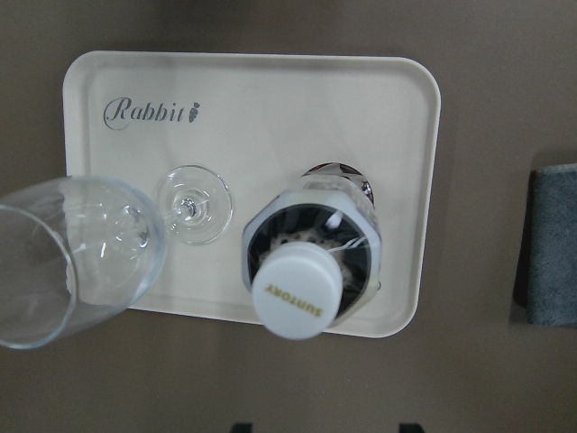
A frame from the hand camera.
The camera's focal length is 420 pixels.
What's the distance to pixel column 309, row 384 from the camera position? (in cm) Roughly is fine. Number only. 38
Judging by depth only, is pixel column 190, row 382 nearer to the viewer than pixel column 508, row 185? no
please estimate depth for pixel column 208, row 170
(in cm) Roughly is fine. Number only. 35
